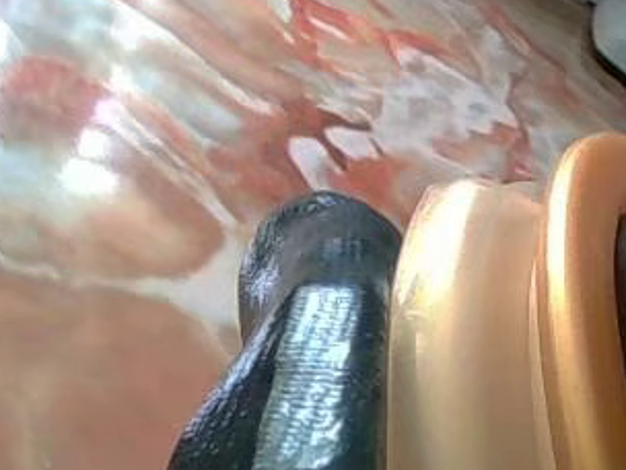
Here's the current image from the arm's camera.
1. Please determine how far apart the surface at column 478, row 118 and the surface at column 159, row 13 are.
Measured point to point, the surface at column 478, row 118 and the surface at column 159, row 13 are 19 centimetres apart.
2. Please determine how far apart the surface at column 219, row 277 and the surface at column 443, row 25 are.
Measured point to point, the surface at column 219, row 277 and the surface at column 443, row 25 are 36 centimetres apart.
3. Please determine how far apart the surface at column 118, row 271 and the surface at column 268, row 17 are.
Measured point to point, the surface at column 118, row 271 and the surface at column 268, row 17 are 21 centimetres apart.
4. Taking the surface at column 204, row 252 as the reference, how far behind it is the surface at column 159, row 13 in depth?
Measured from the camera, the surface at column 159, row 13 sits behind the surface at column 204, row 252 by 10 centimetres.
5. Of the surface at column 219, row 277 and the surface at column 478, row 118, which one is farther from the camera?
Comparing how far the surface at column 478, row 118 and the surface at column 219, row 277 are from the camera, the farther is the surface at column 478, row 118.
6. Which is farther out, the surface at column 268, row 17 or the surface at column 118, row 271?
Comparing the surface at column 118, row 271 and the surface at column 268, row 17, the more distant object is the surface at column 268, row 17.
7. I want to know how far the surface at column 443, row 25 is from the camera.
Seen from the camera, the surface at column 443, row 25 lies at a depth of 55 centimetres.
